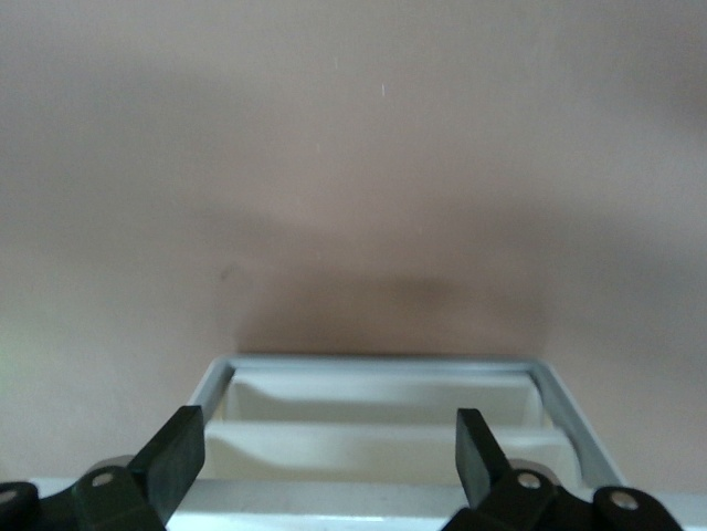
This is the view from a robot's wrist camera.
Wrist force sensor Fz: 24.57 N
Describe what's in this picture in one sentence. Two black gripper fingers reach in from the bottom edge over a white, grey-rimmed box-like object, with a plain beige-grey surface filling the rest of the view.
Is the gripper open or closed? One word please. Open
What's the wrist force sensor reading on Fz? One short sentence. The wrist force sensor reads 24.57 N on Fz.
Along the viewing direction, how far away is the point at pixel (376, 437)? The point at pixel (376, 437) sits about 29cm away.
